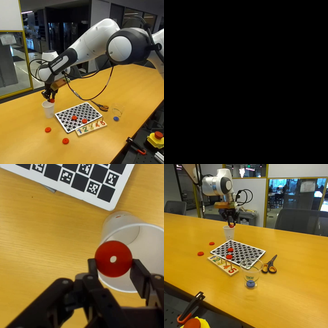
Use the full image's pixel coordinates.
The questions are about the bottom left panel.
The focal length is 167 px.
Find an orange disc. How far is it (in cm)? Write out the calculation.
Position in the image: (111, 267)
Edges: (110, 240), (117, 277)
Span in the image = sqrt((117 - 110)**2 + (277 - 240)**2) = 38 px
True span ~ 3.7 cm
Distance = focal length * true span / span in the image = 167 * 3.7 / 38 = 16.3 cm
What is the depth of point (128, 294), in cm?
34.7
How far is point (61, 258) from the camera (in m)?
0.31
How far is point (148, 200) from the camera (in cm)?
26.0
